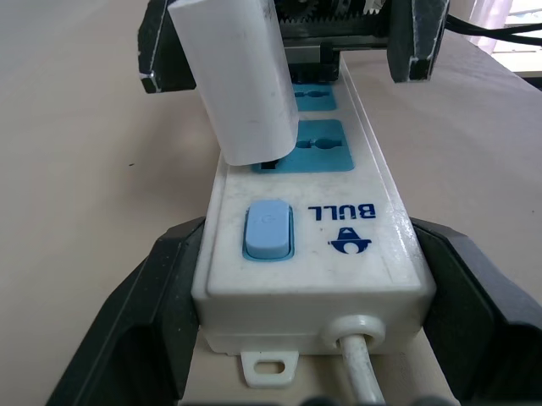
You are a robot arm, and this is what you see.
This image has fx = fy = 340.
Estimate the blue switch at x=268, y=228's real width, not how big it looks in the image.
1.2cm
Compute the depth of the white charger at x=240, y=81 in camera coordinates.
8.2cm
From this vantage point, how far off is the blue switch at x=268, y=228?
8.5cm
What's the camera depth reading for the power strip at x=318, y=254?
8.3cm
